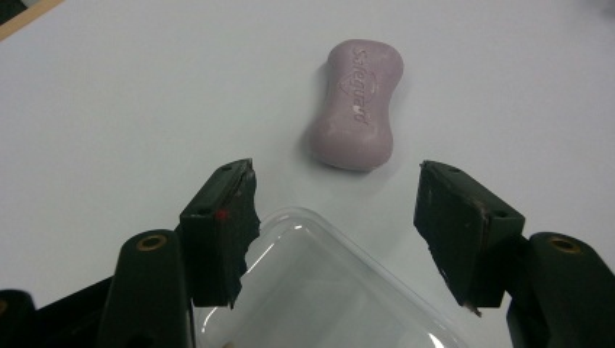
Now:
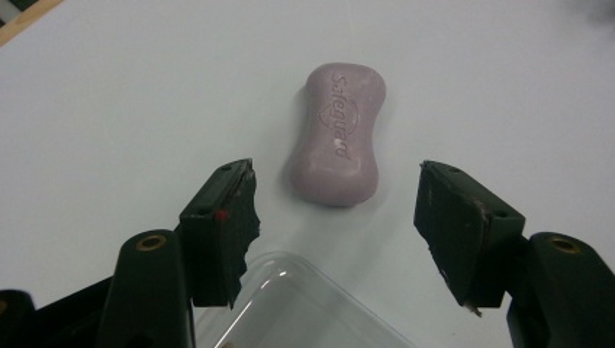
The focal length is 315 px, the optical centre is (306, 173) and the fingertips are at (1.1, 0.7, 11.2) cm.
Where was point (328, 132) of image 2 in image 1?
[347, 99]
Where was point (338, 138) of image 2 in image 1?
[357, 105]
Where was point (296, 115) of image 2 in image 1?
[317, 86]
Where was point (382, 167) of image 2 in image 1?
[396, 135]
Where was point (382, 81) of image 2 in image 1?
[400, 58]
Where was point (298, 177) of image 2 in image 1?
[317, 140]
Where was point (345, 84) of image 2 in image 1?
[366, 57]
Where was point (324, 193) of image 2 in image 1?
[341, 155]
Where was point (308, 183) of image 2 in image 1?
[326, 145]
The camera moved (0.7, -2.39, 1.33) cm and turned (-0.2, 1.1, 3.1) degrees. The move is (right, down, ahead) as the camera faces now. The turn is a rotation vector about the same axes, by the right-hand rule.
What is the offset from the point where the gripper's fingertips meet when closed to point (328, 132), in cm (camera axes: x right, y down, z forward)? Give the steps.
Match in image 1: (347, 99)
Lens distortion: small
Without the rotation = (347, 99) rotated by (0.2, -1.1, -3.1) degrees = (337, 96)
Parallax in y = 96 − 132 = -36 px
Pixels from centre = 96 − 173 = -77 px
Depth = (focal length × move down − pixels from centre × move ahead) ÷ parallax = (315 × (-2.39) − (-77) × 1.33) ÷ (-36) = (-752.85 − (-102.41)) ÷ (-36) = -650.44 ÷ (-36) = 18.1 cm
Right of the camera = (x − centre x) × depth ÷ focal length = (328 − 306) × 18.1 ÷ 315 = 1.3 cm
Down from the camera = (y − centre y) × depth ÷ focal length = (132 − 173) × 18.1 ÷ 315 = -2.4 cm
Offset = (right, down, depth) − fingertips = (1.3, -2.4, 18.1) − (1.1, 0.7, 11.2) = (0.2, -3.1, 6.9) cm
Would closing now pinch that exact spot? no
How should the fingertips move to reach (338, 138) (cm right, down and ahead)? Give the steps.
Match in image 1: (357, 105)
Lens distortion: small
Without the rotation = (357, 105) rotated by (0.2, -1.1, -3.1) degrees = (347, 102)
Parallax in y = 102 − 138 = -36 px
Pixels from centre = 102 − 173 = -71 px
Depth = (focal length × move down − pixels from centre × move ahead) ÷ parallax = (315 × (-2.39) − (-71) × 1.33) ÷ (-36) = (-752.85 − (-94.43)) ÷ (-36) = -658.42 ÷ (-36) = 18.3 cm
Right of the camera = (x − centre x) × depth ÷ focal length = (338 − 306) × 18.3 ÷ 315 = 1.9 cm
Down from the camera = (y − centre y) × depth ÷ focal length = (138 − 173) × 18.3 ÷ 315 = -2.0 cm
Offset = (right, down, depth) − fingertips = (1.9, -2.0, 18.3) − (1.1, 0.7, 11.2) = (0.8, -2.7, 7.1) cm
Would closing now pinch that exact spot? no
